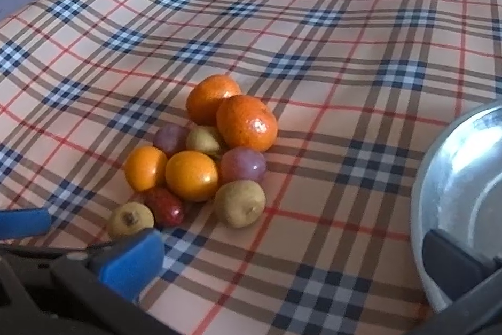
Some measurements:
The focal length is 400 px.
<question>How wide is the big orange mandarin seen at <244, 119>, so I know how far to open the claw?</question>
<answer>42 mm</answer>
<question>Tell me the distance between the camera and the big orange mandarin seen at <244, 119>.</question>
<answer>260 mm</answer>
